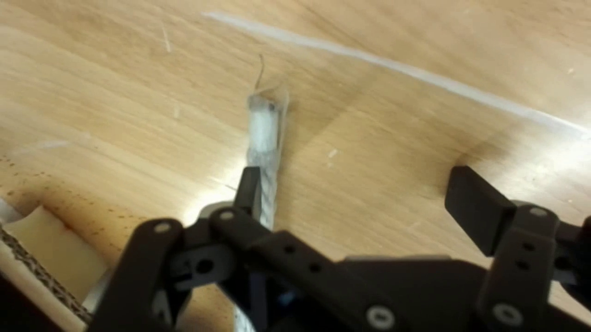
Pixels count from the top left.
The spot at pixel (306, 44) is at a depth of 15 cm.
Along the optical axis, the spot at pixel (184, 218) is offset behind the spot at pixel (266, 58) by 5 cm.
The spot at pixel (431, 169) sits 16 cm from the camera.
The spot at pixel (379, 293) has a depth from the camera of 7 cm.
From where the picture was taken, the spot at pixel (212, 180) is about 19 cm away.
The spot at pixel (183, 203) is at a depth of 20 cm.
